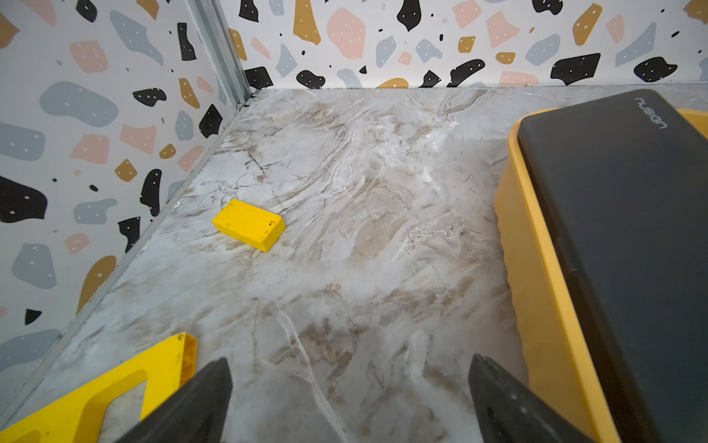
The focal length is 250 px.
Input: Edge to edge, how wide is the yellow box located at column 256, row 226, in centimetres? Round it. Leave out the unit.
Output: 3
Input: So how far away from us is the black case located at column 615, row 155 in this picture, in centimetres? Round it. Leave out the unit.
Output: 13
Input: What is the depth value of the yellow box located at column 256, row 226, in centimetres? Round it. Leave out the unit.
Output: 22
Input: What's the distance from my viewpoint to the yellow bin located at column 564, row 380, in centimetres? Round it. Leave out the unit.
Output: 10
